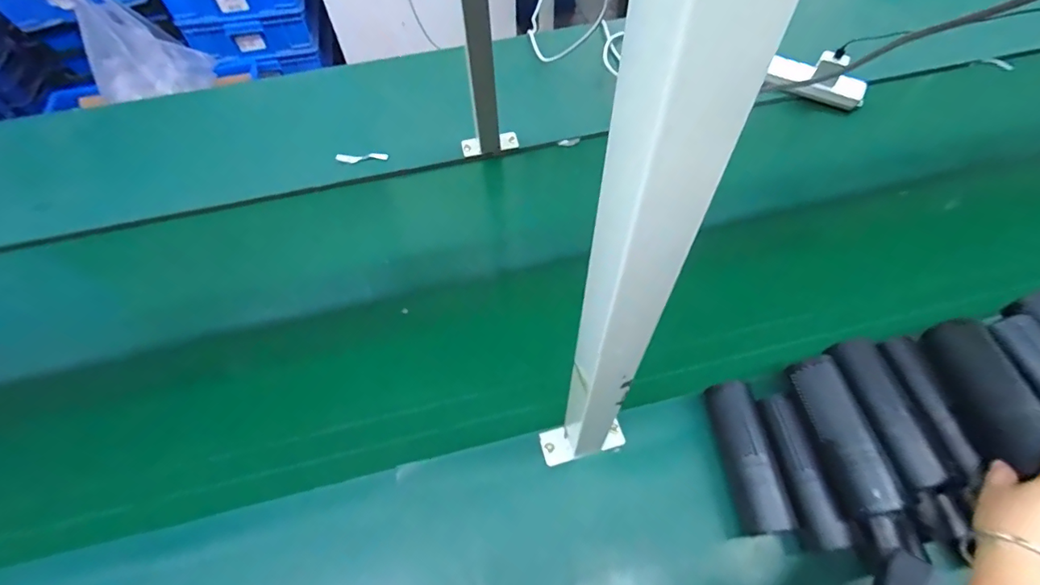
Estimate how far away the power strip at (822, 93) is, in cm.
90.3
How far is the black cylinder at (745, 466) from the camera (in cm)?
54.8
